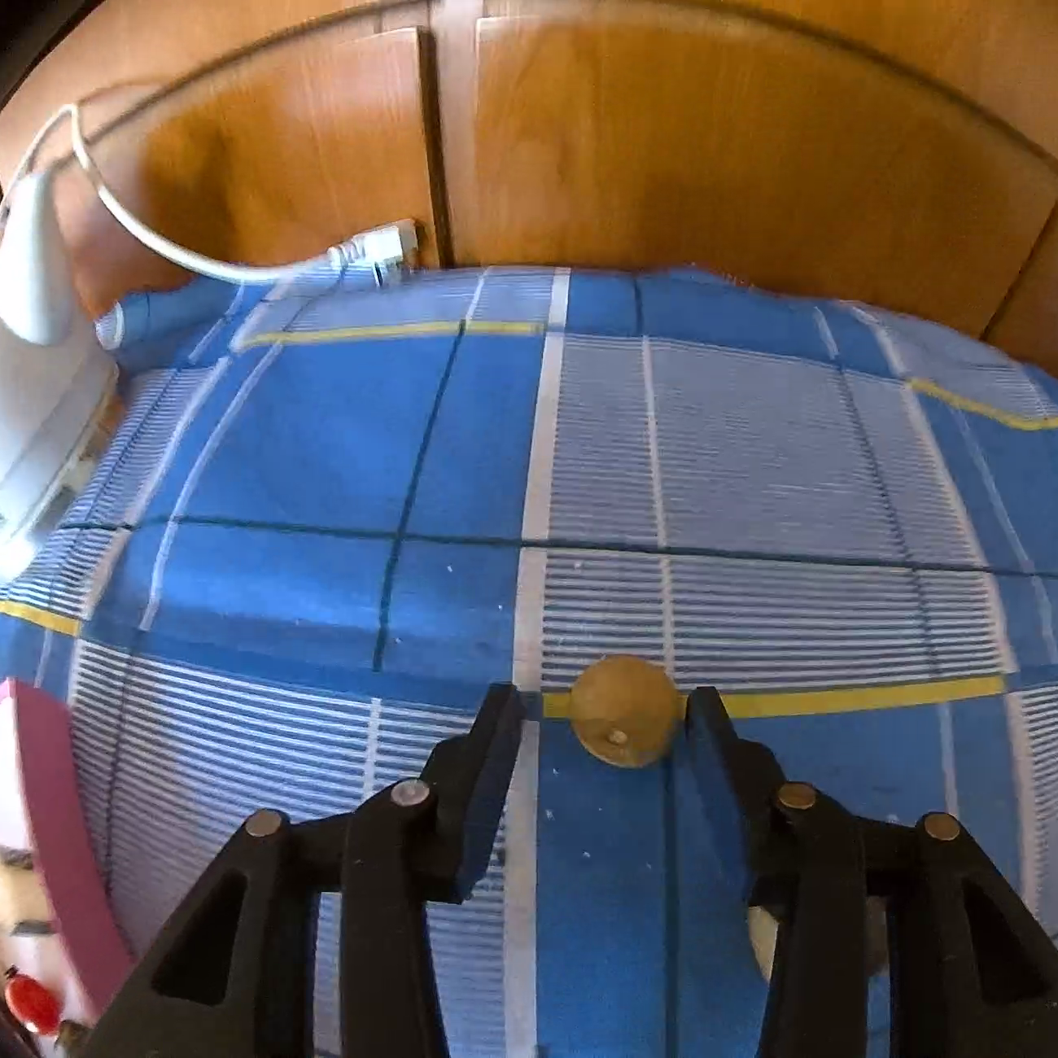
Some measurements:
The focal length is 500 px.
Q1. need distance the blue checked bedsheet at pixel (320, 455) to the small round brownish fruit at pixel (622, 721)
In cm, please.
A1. Roughly 13.7 centimetres.

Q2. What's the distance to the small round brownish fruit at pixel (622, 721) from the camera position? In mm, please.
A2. Roughly 106 millimetres.

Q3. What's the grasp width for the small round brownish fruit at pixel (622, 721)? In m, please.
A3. Roughly 0.026 metres.

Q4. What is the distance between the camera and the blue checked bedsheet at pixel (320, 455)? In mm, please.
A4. Roughly 154 millimetres.

